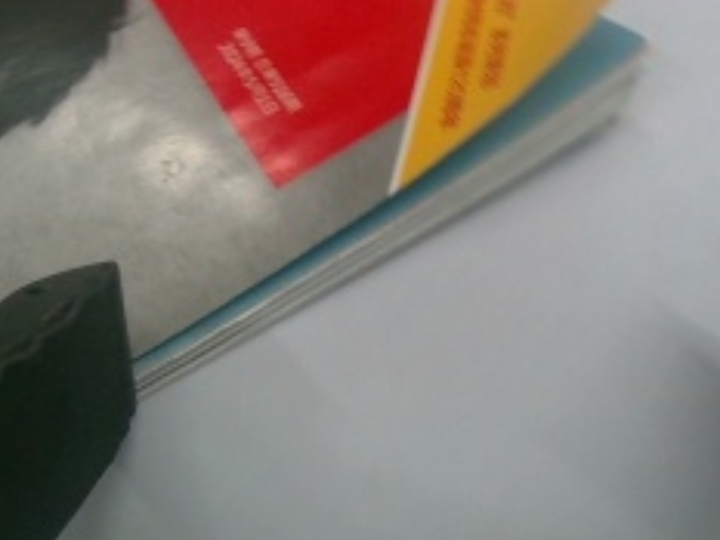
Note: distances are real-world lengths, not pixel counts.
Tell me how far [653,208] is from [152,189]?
0.276 feet

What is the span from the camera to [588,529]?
0.094 m

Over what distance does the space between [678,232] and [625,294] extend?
0.62 inches

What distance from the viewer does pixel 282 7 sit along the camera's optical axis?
0.412 feet

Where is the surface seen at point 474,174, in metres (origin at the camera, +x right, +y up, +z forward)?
(0.019, 0.016, 0.112)

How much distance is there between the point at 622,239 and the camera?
0.110m

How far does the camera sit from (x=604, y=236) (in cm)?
11.0

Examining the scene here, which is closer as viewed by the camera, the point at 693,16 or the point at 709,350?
the point at 709,350

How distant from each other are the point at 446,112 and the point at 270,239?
3.9cm

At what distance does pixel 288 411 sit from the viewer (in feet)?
0.326

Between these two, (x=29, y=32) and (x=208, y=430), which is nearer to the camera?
(x=208, y=430)

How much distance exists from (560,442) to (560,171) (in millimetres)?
46

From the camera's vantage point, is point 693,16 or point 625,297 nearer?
point 625,297

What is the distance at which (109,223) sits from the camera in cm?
10.9

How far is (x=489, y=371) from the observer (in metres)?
0.102

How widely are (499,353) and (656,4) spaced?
0.081 meters

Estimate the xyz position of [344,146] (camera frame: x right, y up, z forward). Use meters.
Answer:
(-0.002, 0.021, 0.114)

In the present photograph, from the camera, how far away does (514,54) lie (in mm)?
123

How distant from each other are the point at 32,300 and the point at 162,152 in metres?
0.043

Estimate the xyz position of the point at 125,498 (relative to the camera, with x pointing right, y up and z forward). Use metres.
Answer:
(-0.032, -0.031, 0.095)

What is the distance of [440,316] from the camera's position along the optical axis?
0.344 feet
